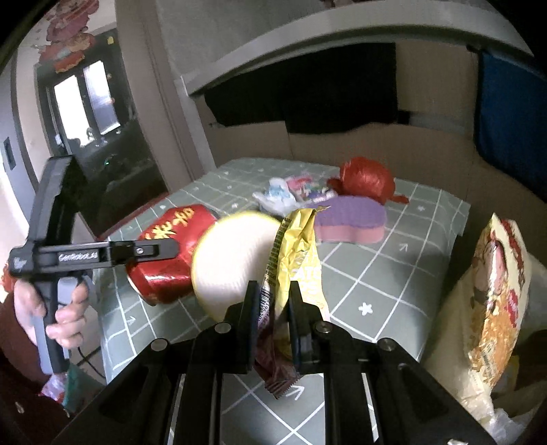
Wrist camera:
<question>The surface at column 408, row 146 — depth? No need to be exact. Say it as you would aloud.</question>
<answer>thirty centimetres</answer>
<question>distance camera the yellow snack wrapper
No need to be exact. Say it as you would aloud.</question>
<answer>twelve centimetres</answer>
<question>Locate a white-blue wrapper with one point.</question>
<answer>column 277, row 197</answer>
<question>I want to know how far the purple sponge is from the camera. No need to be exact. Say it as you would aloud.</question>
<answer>twenty-four centimetres</answer>
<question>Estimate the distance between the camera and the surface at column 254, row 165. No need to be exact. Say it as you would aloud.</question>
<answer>fifty-six centimetres</answer>
